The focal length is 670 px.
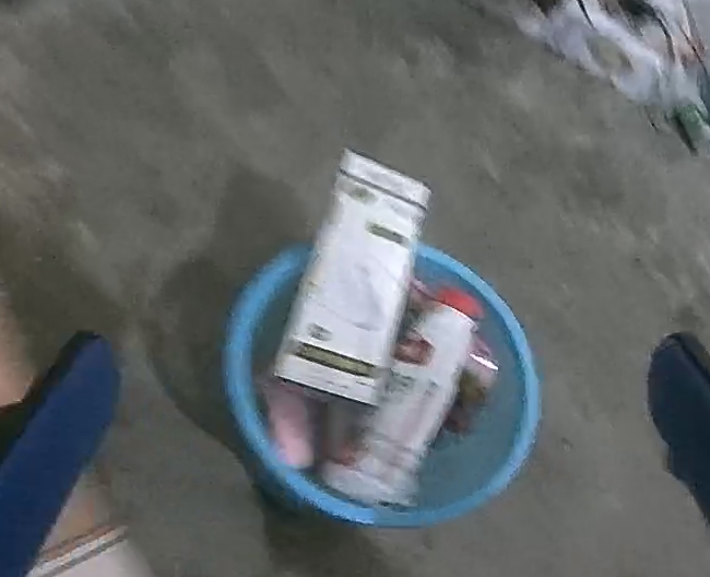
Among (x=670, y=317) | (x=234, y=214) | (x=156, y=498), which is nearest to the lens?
(x=156, y=498)

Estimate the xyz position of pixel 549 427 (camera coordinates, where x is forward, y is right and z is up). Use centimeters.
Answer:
(77.6, 23.0, -17.3)

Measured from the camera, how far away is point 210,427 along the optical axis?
0.67 m

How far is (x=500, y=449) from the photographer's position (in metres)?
0.52

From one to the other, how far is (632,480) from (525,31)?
0.85m

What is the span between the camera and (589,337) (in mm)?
864

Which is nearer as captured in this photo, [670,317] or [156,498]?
[156,498]

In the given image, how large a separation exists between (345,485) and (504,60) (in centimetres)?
87.1

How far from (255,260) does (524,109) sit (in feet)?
1.83

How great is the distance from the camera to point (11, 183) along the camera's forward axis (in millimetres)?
725

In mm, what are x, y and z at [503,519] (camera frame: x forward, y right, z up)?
(700, 158, -259)

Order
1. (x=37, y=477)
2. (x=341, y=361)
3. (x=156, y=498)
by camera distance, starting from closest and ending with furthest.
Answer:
(x=37, y=477) < (x=341, y=361) < (x=156, y=498)

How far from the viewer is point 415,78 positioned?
102.5cm

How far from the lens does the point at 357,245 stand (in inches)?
20.20

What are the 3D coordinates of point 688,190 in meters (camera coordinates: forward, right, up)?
(1.095, 0.599, 0.156)

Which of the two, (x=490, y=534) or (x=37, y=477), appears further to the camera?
(x=490, y=534)

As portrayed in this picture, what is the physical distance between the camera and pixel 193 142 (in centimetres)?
83.4

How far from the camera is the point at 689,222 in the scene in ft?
3.44

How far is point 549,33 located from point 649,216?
15.86 inches

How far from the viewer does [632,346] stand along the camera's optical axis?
0.87 metres

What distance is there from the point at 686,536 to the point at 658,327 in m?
0.31

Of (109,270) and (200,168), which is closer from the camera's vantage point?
(109,270)

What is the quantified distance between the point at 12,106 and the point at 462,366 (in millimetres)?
652
